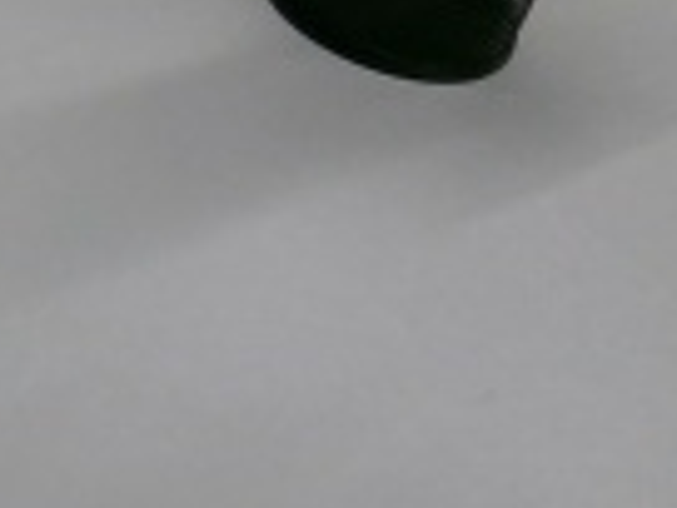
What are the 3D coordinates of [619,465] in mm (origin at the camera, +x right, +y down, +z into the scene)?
(59, 45, 231)

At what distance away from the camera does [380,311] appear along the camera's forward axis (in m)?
0.243

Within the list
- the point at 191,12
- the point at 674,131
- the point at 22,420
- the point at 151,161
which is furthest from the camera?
the point at 674,131

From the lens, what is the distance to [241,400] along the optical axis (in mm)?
211

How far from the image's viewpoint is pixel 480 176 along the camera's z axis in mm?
295

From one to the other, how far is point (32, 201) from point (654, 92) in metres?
0.215

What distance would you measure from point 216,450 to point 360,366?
42mm

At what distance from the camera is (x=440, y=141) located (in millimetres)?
301

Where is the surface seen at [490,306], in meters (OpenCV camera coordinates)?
(0.035, 0.012, 0.256)

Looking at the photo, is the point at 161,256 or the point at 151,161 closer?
the point at 161,256

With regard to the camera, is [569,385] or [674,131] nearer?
[569,385]

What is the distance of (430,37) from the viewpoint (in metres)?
0.313

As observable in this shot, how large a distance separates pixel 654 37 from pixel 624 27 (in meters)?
0.012

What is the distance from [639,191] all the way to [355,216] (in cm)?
9.5

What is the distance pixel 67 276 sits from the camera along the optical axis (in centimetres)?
22.1

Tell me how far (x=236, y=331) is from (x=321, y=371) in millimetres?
19

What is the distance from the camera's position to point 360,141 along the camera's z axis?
0.289 m

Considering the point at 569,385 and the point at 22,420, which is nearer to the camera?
the point at 22,420

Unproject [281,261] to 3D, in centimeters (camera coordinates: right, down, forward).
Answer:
(-1.3, 0.2, 24.4)

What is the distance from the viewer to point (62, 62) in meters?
0.274

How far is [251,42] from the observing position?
0.308 meters

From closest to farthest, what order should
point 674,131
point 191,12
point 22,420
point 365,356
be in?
1. point 22,420
2. point 365,356
3. point 191,12
4. point 674,131
